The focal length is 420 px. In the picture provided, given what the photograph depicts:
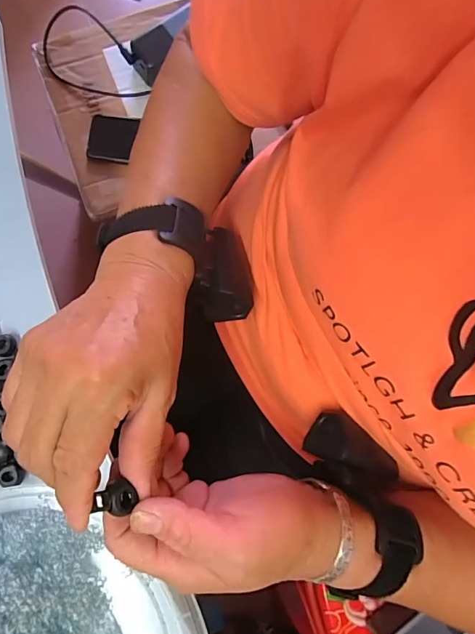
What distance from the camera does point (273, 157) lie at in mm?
355

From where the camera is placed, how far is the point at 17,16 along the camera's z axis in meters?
1.39

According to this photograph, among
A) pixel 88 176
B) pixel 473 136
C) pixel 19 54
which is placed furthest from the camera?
pixel 19 54

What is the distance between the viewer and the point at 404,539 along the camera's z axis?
0.26m

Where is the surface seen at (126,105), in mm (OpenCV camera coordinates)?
(-183, -328, 617)

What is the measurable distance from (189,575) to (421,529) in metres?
0.15

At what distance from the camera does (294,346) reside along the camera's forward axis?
1.023 feet

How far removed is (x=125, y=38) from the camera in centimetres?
65.6

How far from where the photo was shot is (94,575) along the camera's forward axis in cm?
27.5

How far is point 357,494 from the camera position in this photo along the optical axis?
0.903ft

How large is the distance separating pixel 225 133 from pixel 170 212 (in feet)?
0.28

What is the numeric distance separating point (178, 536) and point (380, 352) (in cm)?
13.6

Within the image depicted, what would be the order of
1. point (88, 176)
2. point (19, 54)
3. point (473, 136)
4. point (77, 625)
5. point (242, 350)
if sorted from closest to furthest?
point (473, 136)
point (77, 625)
point (242, 350)
point (88, 176)
point (19, 54)

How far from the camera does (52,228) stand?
101.6 centimetres

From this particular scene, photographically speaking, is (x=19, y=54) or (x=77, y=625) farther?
(x=19, y=54)

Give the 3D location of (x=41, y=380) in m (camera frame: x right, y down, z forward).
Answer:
(-0.094, 0.029, 0.181)

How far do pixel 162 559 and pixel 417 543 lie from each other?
0.488 feet

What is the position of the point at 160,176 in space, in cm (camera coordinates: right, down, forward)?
(-5.5, -9.2, 26.4)

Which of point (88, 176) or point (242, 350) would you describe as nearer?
point (242, 350)

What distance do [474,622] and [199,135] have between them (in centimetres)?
35.7

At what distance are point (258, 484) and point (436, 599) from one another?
0.12m

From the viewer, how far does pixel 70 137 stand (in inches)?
23.87
